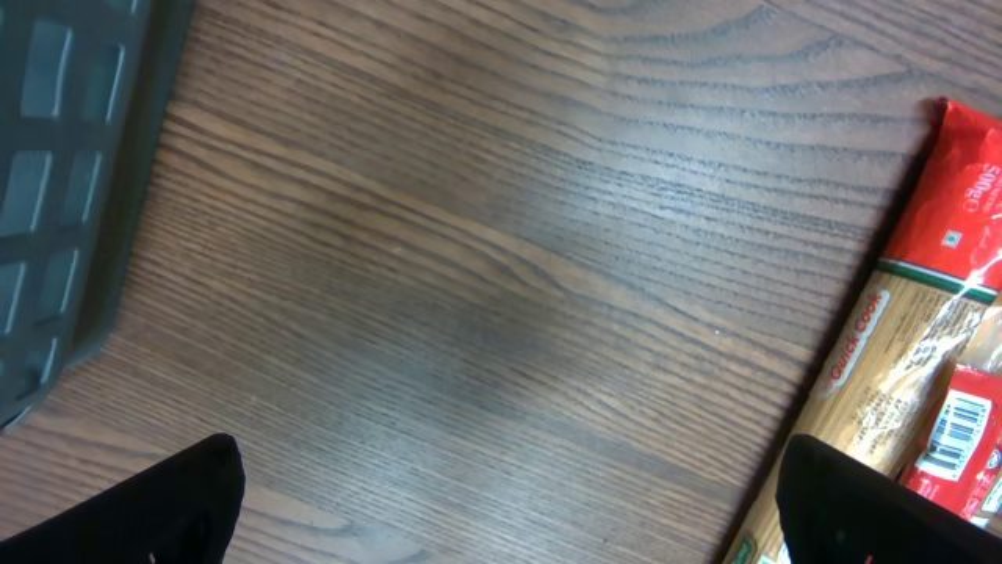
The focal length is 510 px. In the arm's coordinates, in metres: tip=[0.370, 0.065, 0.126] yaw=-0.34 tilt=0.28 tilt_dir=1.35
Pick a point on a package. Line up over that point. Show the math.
Package: at (930, 290)
Where the gripper would land: (511, 307)
Error right in the picture ≈ 0.164 m
Error up in the picture ≈ 0.014 m
Picture right, in the arm's axes = (cos(yaw), sin(yaw)) = (cos(-0.34), sin(-0.34)) = (0.943, -0.333)
Picture up, in the arm's axes = (-sin(yaw), cos(yaw)) = (0.333, 0.943)
Move = error right × picture right + error up × picture up = 0.164 × (0.943, -0.333) + 0.014 × (0.333, 0.943) = (0.159, -0.041) m
New position = tip + move = (0.370, 0.065) + (0.159, -0.041) = (0.529, 0.024) m
Length of the move = √(0.159² + (-0.041)²) = 0.164 m
Lined up already (within 0.02 m)? 0.164 ≥ 0.02, so no
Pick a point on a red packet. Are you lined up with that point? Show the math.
Red packet: at (951, 475)
Where the gripper would land: (511, 307)
Error right in the picture ≈ 0.166 m
Error up in the picture ≈ -0.052 m
Picture right, in the arm's axes = (cos(yaw), sin(yaw)) = (cos(-0.34), sin(-0.34)) = (0.943, -0.333)
Picture up, in the arm's axes = (-sin(yaw), cos(yaw)) = (0.333, 0.943)
Move = error right × picture right + error up × picture up = 0.166 × (0.943, -0.333) + (-0.052) × (0.333, 0.943) = (0.139, -0.104) m
New position = tip + move = (0.370, 0.065) + (0.139, -0.104) = (0.509, -0.039) m
Length of the move = √(0.139² + (-0.104)²) = 0.174 m
Lined up (within 0.02 m)? 0.174 ≥ 0.02, so no
